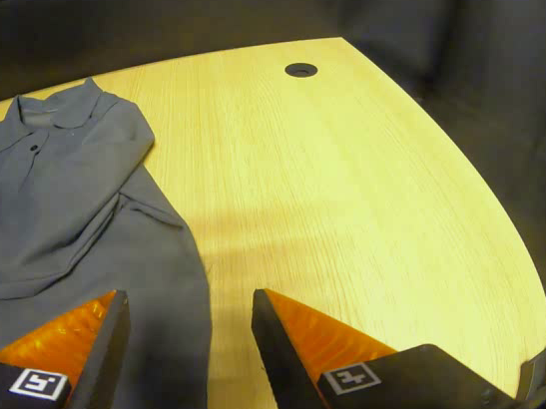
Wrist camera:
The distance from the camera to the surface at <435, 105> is 59.4 cm.
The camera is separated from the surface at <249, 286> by 25.6 cm.
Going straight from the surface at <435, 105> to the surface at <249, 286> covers 58.6 cm.
